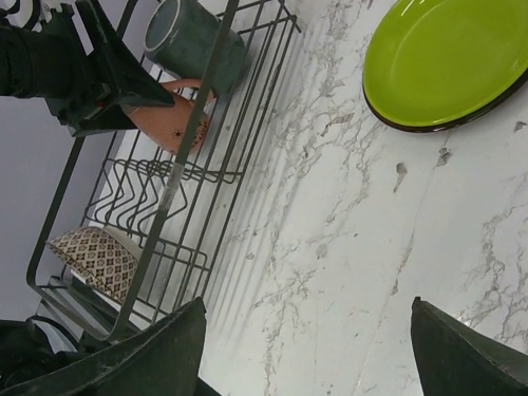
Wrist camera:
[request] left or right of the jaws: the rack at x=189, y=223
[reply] left
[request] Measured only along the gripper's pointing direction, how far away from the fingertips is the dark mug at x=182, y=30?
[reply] 15.4 in
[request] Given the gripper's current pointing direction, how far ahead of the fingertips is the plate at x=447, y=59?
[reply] 10.2 in
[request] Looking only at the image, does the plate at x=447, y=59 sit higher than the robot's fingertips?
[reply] yes
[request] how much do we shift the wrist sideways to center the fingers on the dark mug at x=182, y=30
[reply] left: 5.4 in
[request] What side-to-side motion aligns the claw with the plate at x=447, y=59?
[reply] right: 4.5 in
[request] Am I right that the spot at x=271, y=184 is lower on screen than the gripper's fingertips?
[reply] no
